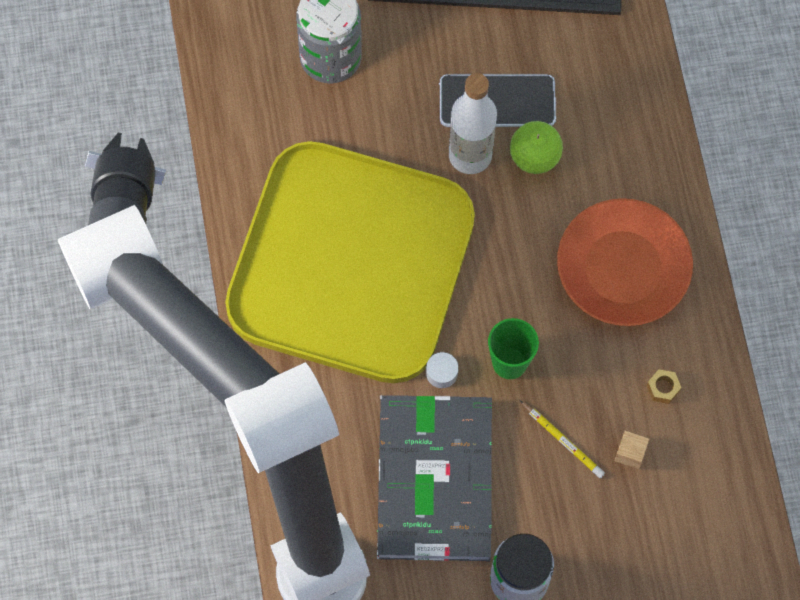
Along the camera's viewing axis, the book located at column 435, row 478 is 9.6 ft out.
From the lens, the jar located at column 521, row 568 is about 9.2 ft away.
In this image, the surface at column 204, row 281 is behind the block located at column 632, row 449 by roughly 3.5 ft.
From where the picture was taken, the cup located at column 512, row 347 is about 9.8 ft away.
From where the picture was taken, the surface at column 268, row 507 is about 9.6 ft away.
